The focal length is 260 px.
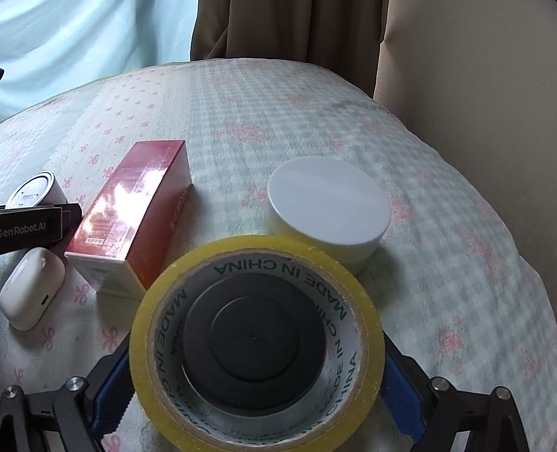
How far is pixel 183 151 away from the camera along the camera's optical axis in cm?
16.3

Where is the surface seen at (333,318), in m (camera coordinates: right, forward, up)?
(0.021, 0.089, -0.033)

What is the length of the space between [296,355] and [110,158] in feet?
0.78

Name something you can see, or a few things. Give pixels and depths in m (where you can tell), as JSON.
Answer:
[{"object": "beige wall", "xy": [488, 73]}, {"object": "white-lidded jar", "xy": [327, 210], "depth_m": 0.124}, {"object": "black round lid", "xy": [255, 342], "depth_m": 0.075}, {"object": "curtain", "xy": [289, 14]}, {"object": "red carton", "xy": [137, 217], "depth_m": 0.114}, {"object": "yellow tape roll", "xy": [255, 445], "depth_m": 0.055}]

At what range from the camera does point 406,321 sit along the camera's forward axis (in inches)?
4.92

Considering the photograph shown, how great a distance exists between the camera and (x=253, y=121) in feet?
0.86

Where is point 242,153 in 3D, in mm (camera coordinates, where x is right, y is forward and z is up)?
(-30, 217, 63)

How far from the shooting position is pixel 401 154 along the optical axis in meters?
0.26

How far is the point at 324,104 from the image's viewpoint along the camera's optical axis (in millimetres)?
323

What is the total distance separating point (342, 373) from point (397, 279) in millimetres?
84

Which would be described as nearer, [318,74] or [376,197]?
[376,197]

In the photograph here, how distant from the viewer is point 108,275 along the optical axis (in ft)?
0.34

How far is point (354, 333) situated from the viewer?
0.08 meters

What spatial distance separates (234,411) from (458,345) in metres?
0.13

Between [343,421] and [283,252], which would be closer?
[343,421]

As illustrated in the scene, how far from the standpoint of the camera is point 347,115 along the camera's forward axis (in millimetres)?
307

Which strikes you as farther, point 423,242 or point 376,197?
point 423,242

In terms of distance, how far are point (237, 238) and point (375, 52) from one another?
2.355ft
